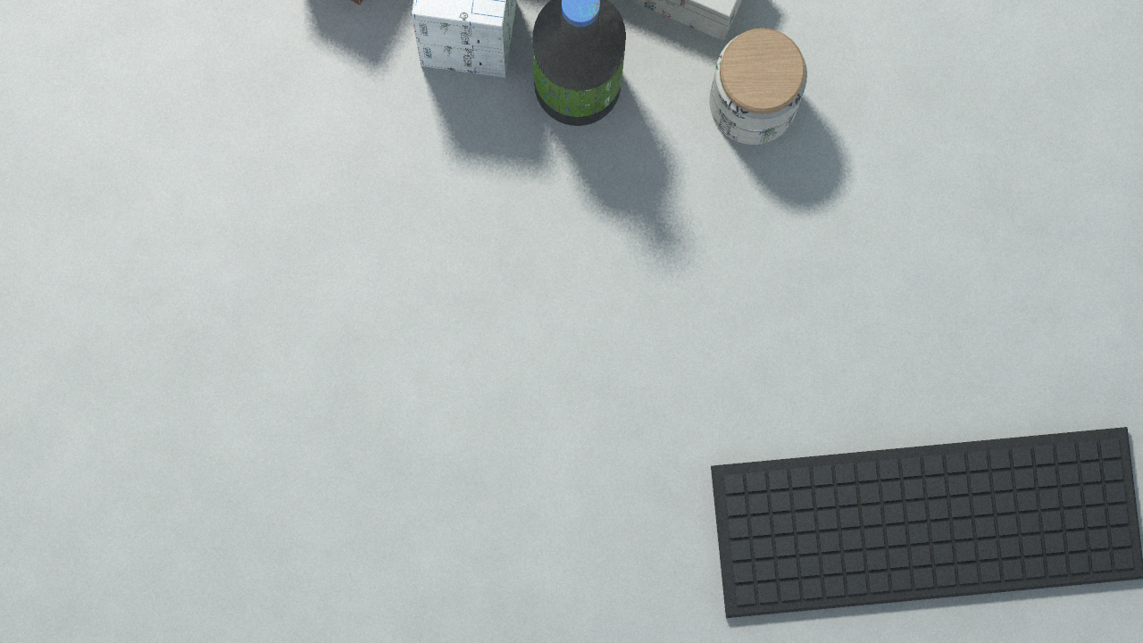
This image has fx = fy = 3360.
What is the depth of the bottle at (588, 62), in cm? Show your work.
Physical size ≈ 7.3 cm
Edge pixels: (533, 62), (622, 62)
Size in pixels = 622 - 533 = 89 px
Distance = focal length * physical size / size in pixels = 3360 * 7.3 / 89 = 275.6 cm
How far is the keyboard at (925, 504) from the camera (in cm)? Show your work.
Physical size ≈ 12.9 cm
Edge pixels: (920, 446), (934, 598)
Size in pixels = sqrt((934 - 920)^2 + (598 - 446)^2) = 153 px
Distance = focal length * physical size / size in pixels = 3360 * 12.9 / 153 = 283.3 cm
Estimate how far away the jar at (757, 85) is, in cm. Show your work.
Physical size ≈ 7.4 cm
Edge pixels: (715, 75), (801, 97)
Size in pixels = sqrt((801 - 715)^2 + (97 - 75)^2) = 89 px
Distance = focal length * physical size / size in pixels = 3360 * 7.4 / 89 = 279.4 cm
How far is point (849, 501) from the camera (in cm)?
286.1
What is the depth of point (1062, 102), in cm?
292.7
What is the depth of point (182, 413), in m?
2.88
